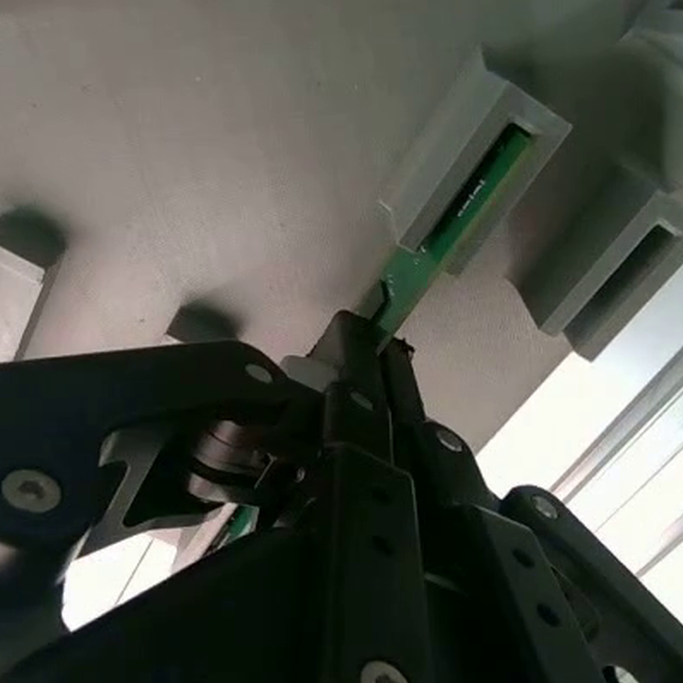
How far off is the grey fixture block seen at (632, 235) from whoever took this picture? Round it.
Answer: 0.13 m
